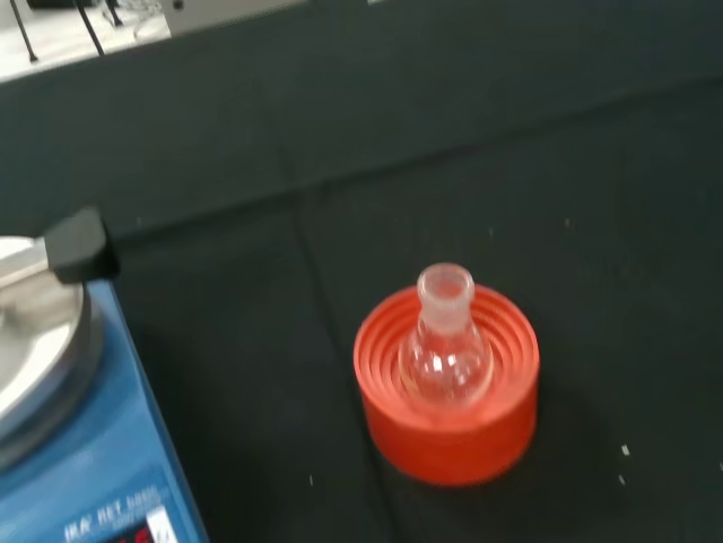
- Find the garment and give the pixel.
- not in this picture
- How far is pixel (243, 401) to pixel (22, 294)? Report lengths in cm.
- ~13.5 centimetres
